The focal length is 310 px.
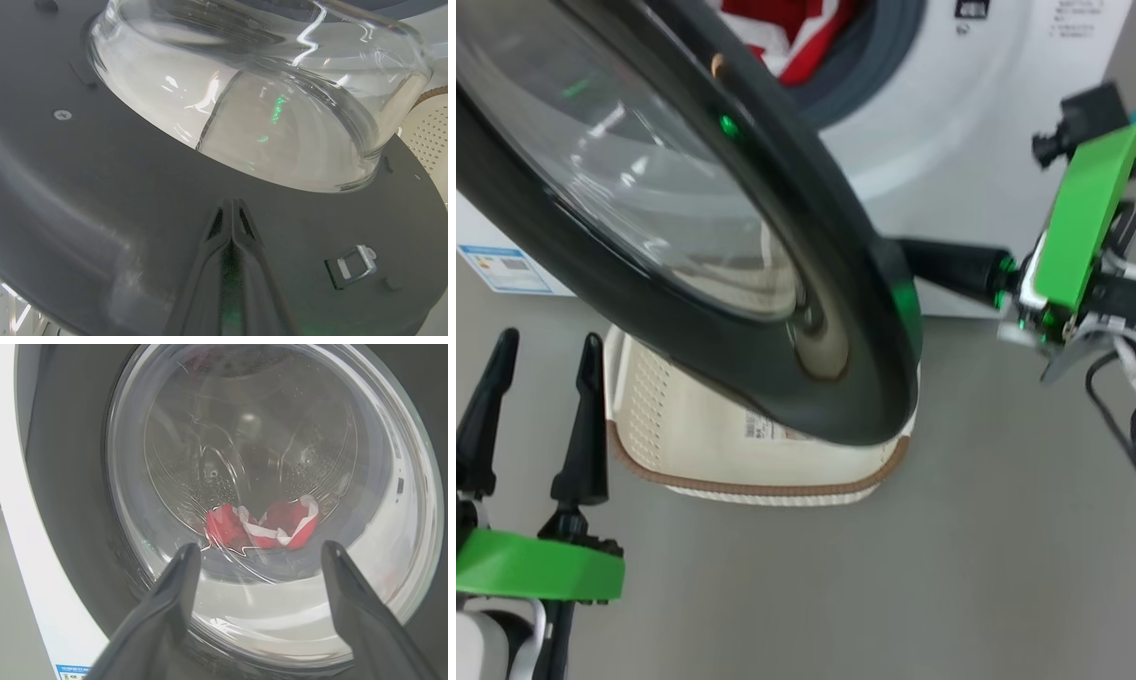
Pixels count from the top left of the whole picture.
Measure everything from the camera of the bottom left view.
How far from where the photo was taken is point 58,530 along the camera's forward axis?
363mm

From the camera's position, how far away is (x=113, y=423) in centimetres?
35.3

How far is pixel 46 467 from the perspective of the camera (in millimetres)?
327

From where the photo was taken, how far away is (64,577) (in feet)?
1.392

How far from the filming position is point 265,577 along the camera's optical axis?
0.436 m

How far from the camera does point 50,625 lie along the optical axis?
46.4 cm

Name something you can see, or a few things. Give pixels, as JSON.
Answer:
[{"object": "clothes", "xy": [266, 523]}]

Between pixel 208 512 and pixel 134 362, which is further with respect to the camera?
pixel 208 512

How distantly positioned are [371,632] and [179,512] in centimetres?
40.4

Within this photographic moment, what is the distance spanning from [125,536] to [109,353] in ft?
0.658

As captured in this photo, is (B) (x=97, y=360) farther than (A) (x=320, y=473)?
No

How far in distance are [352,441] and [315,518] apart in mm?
122

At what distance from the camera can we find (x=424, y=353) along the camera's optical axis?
26.1 cm

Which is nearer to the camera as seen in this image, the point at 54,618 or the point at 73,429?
the point at 73,429

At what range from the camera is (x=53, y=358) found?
29.0 cm

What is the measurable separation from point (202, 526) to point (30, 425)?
24.4cm

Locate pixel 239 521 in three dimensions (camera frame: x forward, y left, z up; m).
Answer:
(0.471, -0.025, -0.015)

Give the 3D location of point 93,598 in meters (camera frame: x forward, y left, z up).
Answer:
(0.406, 0.165, -0.111)
